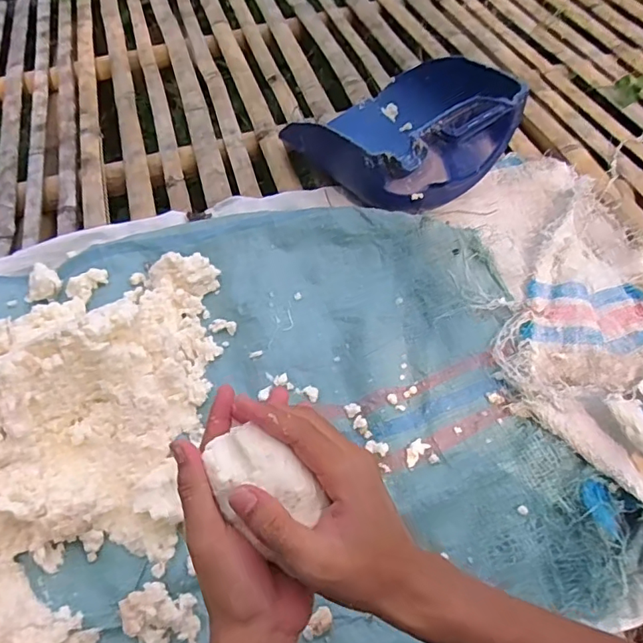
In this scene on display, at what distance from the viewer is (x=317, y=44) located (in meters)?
1.167

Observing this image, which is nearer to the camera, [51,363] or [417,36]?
[51,363]

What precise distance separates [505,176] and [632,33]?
577 millimetres

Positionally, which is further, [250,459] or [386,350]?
[386,350]

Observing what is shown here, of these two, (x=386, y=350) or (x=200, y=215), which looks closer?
(x=386, y=350)

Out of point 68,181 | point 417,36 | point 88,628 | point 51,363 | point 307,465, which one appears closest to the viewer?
point 307,465

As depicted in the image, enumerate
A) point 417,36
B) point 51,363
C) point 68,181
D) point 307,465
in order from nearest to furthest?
1. point 307,465
2. point 51,363
3. point 68,181
4. point 417,36

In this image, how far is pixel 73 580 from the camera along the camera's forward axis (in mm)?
553

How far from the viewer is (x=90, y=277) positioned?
2.527 ft

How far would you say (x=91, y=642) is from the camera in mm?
519

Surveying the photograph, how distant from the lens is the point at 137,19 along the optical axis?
1.301 metres

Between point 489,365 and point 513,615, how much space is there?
369 mm

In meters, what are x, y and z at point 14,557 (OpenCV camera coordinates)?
(-0.321, 0.246, 0.557)

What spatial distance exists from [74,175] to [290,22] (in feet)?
2.050

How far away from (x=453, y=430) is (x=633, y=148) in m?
0.616

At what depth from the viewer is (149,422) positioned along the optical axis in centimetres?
62.8

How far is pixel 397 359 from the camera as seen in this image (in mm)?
689

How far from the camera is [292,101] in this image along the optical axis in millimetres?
1049

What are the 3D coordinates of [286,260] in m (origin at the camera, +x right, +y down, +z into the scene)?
(-0.050, -0.088, 0.770)

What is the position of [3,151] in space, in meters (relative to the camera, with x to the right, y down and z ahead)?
(-0.613, -0.328, 1.029)

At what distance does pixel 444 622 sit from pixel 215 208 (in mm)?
697

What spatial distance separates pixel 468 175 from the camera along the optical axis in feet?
2.537

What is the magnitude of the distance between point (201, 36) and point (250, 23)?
0.386 feet
